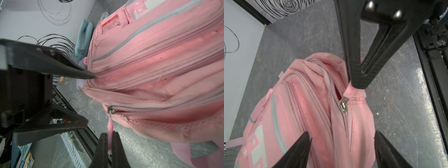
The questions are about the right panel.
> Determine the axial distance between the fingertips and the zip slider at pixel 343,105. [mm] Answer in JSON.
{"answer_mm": 34}
